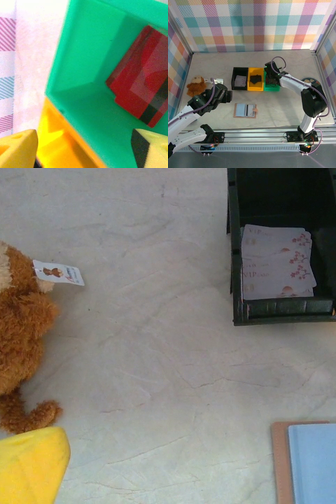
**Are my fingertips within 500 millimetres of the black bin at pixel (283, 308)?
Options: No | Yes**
Yes

